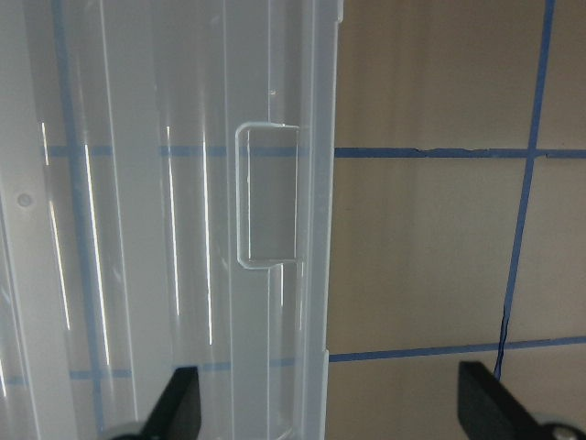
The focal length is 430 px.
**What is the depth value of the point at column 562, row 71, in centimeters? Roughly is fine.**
Close to 45 cm.

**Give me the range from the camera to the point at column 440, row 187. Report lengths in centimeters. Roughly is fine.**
46 cm or so.

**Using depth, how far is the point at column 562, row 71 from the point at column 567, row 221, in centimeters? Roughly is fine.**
About 17 cm.

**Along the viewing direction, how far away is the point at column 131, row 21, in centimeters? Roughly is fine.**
Estimated at 38 cm.

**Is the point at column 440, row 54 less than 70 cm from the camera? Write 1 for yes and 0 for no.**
1

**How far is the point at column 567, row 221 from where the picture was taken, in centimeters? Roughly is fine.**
That's 50 cm.

